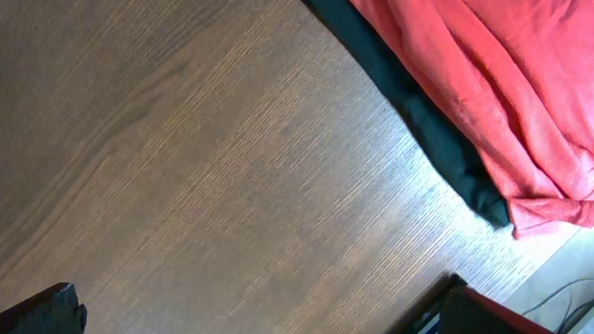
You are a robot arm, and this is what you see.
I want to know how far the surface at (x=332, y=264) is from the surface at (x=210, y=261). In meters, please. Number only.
0.115
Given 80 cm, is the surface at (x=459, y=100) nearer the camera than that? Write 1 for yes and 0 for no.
1
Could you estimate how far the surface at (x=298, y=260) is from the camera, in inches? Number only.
14.5
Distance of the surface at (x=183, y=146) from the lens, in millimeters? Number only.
333
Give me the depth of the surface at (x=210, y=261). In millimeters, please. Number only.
357
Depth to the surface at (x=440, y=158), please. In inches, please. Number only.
14.3
